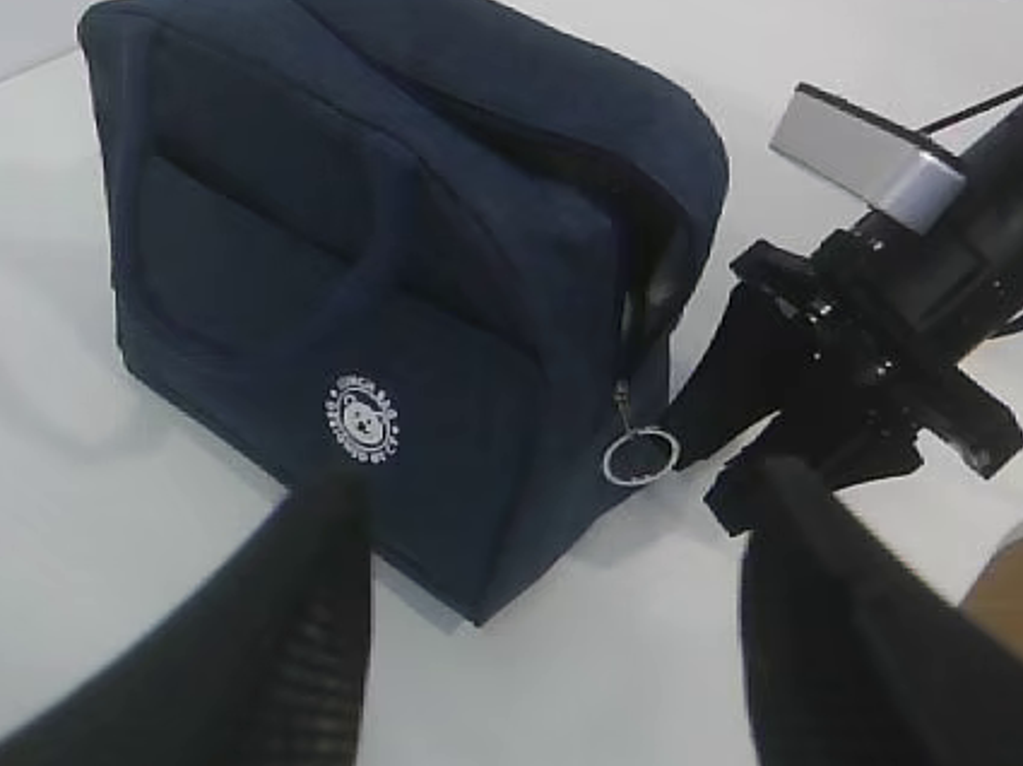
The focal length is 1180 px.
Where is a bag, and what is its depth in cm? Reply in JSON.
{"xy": [369, 227], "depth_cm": 38.7}
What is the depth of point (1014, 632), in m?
1.331
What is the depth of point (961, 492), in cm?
51.4
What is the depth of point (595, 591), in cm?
46.2
